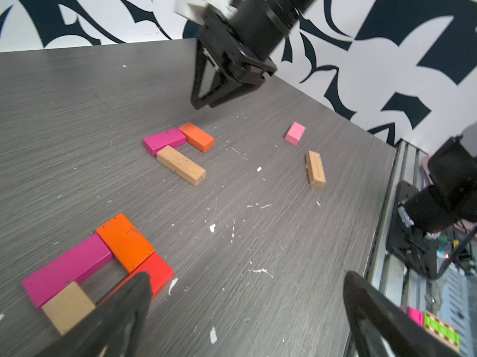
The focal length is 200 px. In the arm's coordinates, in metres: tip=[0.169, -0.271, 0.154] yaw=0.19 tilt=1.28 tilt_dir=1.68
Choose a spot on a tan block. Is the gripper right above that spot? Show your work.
Tan block: at (169, 156)
Spot straight below the gripper: (204, 337)
Offset right in the image ≈ -0.080 m
Offset up in the image ≈ 0.198 m
Image right, in the arm's axes = (cos(yaw), sin(yaw)) = (cos(0.19), sin(0.19)) = (0.982, 0.189)
Image up, in the arm's axes = (-sin(yaw), cos(yaw)) = (-0.189, 0.982)
Move = offset right × image right + offset up × image up = -0.080 × (0.982, 0.189) + 0.198 × (-0.189, 0.982) = (-0.116, 0.179) m
Goal = tip + move = (0.169, -0.271) + (-0.116, 0.179) = (0.053, -0.092) m
Distance to move = √((-0.116)² + 0.179²) = 0.213 m
Lined up (within 0.02 m)? 0.213 ≥ 0.02, so no
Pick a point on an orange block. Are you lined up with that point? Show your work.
Orange block: at (132, 249)
Spot straight below the gripper: (204, 337)
Offset right in the image ≈ -0.085 m
Offset up in the image ≈ 0.063 m
Image right, in the arm's axes = (cos(yaw), sin(yaw)) = (cos(0.19), sin(0.19)) = (0.982, 0.189)
Image up, in the arm's axes = (-sin(yaw), cos(yaw)) = (-0.189, 0.982)
Move = offset right × image right + offset up × image up = -0.085 × (0.982, 0.189) + 0.063 × (-0.189, 0.982) = (-0.095, 0.046) m
Goal = tip + move = (0.169, -0.271) + (-0.095, 0.046) = (0.074, -0.225) m
Distance to move = √((-0.095)² + 0.046²) = 0.106 m
Lined up (within 0.02 m)? 0.106 ≥ 0.02, so no
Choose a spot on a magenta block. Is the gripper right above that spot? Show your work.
Magenta block: at (84, 259)
Spot straight below the gripper: (204, 337)
Offset right in the image ≈ -0.124 m
Offset up in the image ≈ 0.050 m
Image right, in the arm's axes = (cos(yaw), sin(yaw)) = (cos(0.19), sin(0.19)) = (0.982, 0.189)
Image up, in the arm's axes = (-sin(yaw), cos(yaw)) = (-0.189, 0.982)
Move = offset right × image right + offset up × image up = -0.124 × (0.982, 0.189) + 0.050 × (-0.189, 0.982) = (-0.131, 0.026) m
Goal = tip + move = (0.169, -0.271) + (-0.131, 0.026) = (0.038, -0.245) m
Distance to move = √((-0.131)² + 0.026²) = 0.134 m
Lined up (within 0.02 m)? 0.134 ≥ 0.02, so no
